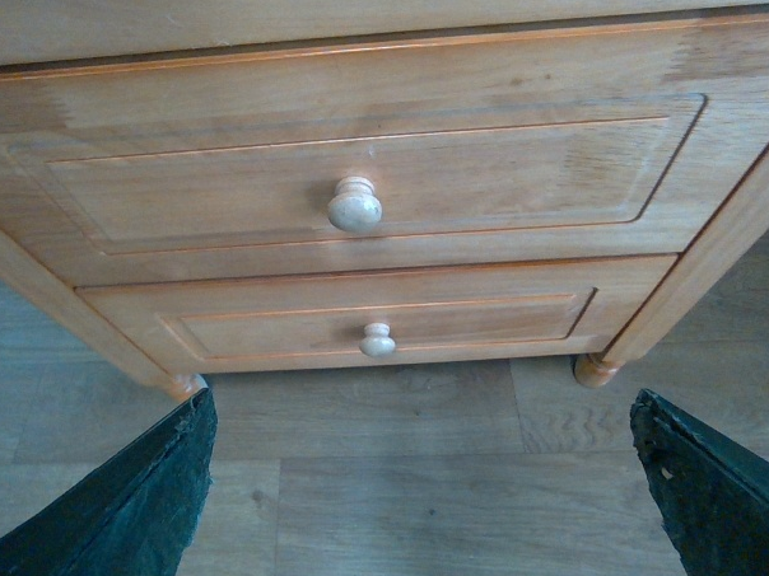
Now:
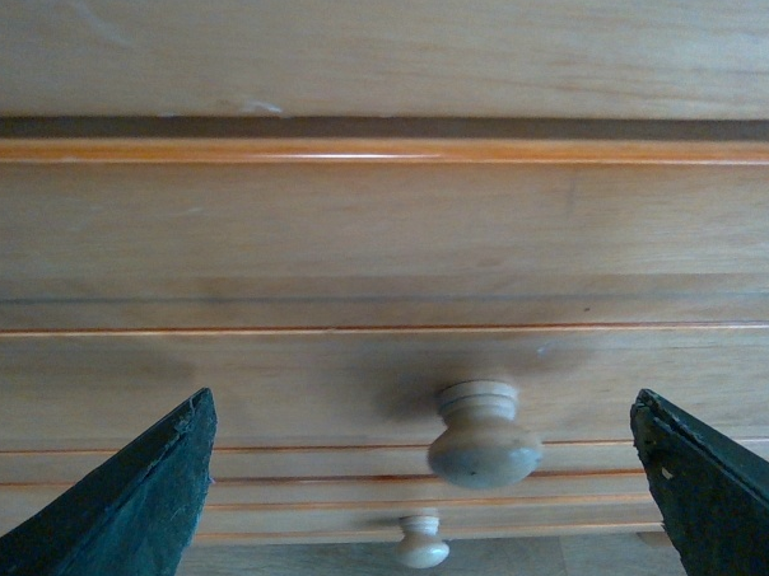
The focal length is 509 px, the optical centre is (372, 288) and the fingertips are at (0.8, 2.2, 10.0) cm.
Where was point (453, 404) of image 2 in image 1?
[339, 189]
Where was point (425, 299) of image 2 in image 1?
[305, 123]
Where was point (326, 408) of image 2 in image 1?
[284, 202]
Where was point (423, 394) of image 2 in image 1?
[326, 189]
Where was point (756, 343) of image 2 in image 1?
[473, 143]
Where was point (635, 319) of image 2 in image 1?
[406, 130]
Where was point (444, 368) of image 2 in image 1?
[330, 168]
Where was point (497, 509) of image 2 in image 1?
[423, 314]
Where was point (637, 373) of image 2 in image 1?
[427, 167]
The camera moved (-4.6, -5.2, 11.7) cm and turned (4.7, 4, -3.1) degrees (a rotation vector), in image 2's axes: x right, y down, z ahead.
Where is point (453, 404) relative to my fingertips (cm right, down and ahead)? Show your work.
In image 1: (339, 189)
Lens distortion: small
Without the rotation = (339, 189) rotated by (-4.7, -4, 3.1) degrees = (308, 229)
Disparity in y = 229 - 404 = -175 px
Pixels from centre = 229 - 288 = -59 px
Depth = (focal length × move down - pixels from centre × move ahead) / disparity = (509 × (-5.2) - (-59) × 11.7) / (-175) = (-2646.8 - (-690.3)) / (-175) = -1956.5 / (-175) = 11.2 cm
Right of the camera = (x - centre x) × depth / focal length = (453 - 372) × 11.2 / 509 = 1.8 cm
Down from the camera = (y - centre y) × depth / focal length = (404 - 288) × 11.2 / 509 = 2.6 cm
Offset = (right, down, depth) - fingertips = (1.8, 2.6, 11.2) - (0.8, 2.2, 10.0) = (1.0, 0.4, 1.2) cm
Between the fingers? maybe
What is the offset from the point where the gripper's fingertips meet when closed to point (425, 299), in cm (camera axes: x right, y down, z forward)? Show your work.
In image 1: (305, 123)
Lens distortion: small
Without the rotation = (305, 123) rotated by (-4.7, -4, 3.1) degrees = (278, 162)
Disparity in x = 278 - 425 = -147 px
Pixels from centre = 278 - 372 = -94 px
Depth = (focal length × move right - pixels from centre × move ahead) / disparity = (509 × (-4.6) - (-94) × 11.7) / (-147) = (-2341.4 - (-1099.8)) / (-147) = -1241.6 / (-147) = 8.4 cm
Right of the camera = (x - centre x) × depth / focal length = (425 - 372) × 8.4 / 509 = 0.9 cm
Down from the camera = (y - centre y) × depth / focal length = (299 - 288) × 8.4 / 509 = 0.2 cm
Offset = (right, down, depth) - fingertips = (0.9, 0.2, 8.4) - (0.8, 2.2, 10.0) = (0.1, -2.0, -1.6) cm
Between the fingers? no
